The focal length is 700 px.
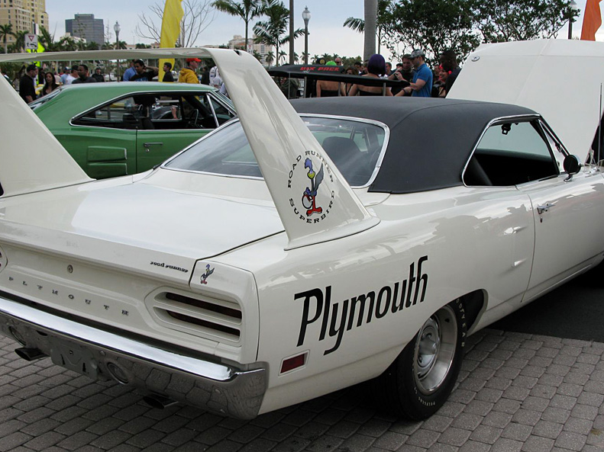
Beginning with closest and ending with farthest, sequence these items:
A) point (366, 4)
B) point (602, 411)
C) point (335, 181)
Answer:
1. point (335, 181)
2. point (602, 411)
3. point (366, 4)

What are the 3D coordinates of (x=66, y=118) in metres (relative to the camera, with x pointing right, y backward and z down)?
(-2.31, -6.74, -1.05)

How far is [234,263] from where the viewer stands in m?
2.34

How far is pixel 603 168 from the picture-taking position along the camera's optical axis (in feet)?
17.0

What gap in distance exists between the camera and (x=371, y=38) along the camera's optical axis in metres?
15.8

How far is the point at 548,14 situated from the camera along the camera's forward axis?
36.3m

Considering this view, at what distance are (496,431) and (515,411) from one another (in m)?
0.24

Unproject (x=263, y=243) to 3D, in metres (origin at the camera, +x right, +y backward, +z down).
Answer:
(-0.14, -2.56, 0.06)

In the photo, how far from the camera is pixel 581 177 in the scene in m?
4.60

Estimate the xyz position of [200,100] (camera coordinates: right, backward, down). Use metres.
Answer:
(-1.10, -7.49, -1.36)

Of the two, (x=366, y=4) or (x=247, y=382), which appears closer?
(x=247, y=382)

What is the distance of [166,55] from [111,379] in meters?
1.27

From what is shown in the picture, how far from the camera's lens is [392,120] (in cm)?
360

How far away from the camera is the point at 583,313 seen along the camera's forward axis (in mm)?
4798

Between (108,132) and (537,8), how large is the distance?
111 feet

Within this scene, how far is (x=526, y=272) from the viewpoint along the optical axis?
3761mm

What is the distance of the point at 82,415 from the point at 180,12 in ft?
37.8

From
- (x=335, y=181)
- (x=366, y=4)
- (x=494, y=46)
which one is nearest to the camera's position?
(x=335, y=181)

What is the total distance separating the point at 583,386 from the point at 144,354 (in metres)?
2.37

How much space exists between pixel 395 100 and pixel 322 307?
1858 mm

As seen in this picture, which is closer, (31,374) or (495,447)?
(495,447)

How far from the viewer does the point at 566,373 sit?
3.81m

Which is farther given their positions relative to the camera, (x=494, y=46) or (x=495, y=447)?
(x=494, y=46)
